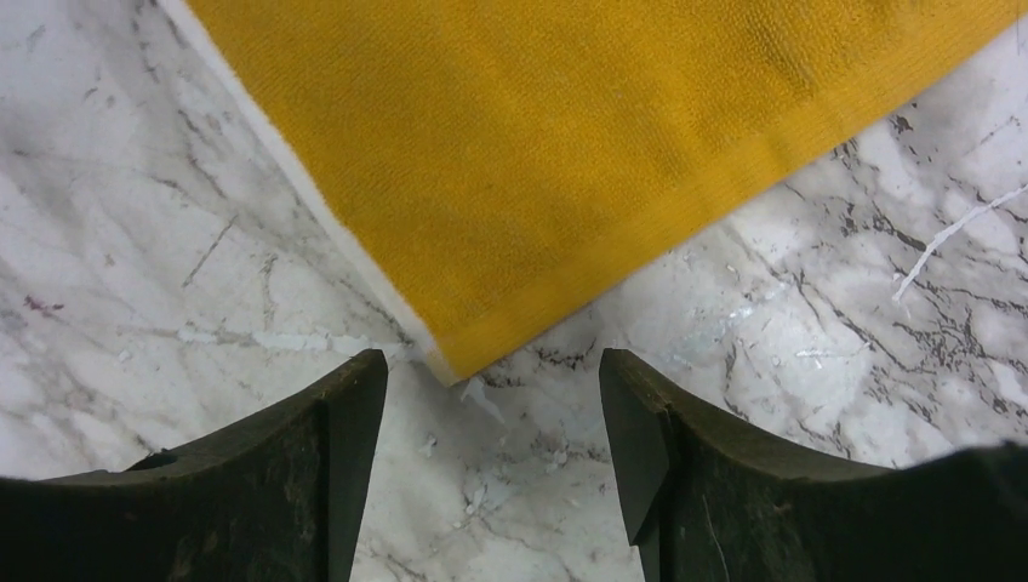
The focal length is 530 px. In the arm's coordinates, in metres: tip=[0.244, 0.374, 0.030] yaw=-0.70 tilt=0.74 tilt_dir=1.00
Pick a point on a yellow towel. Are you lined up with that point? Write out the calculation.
Yellow towel: at (512, 138)
Where the gripper would land if it went straight down: (499, 349)
Error right in the picture ≈ 0.005 m
Error up in the picture ≈ 0.061 m
Picture right, in the arm's axes = (cos(yaw), sin(yaw)) = (cos(-0.70), sin(-0.70)) = (0.765, -0.644)
Picture up, in the arm's axes = (-sin(yaw), cos(yaw)) = (0.644, 0.765)
Move = error right × picture right + error up × picture up = 0.005 × (0.765, -0.644) + 0.061 × (0.644, 0.765) = (0.043, 0.043) m
New position = tip + move = (0.244, 0.374) + (0.043, 0.043) = (0.287, 0.417) m
Distance to move = √(0.043² + 0.043²) = 0.061 m
Lined up (within 0.02 m)? 0.061 ≥ 0.02, so no
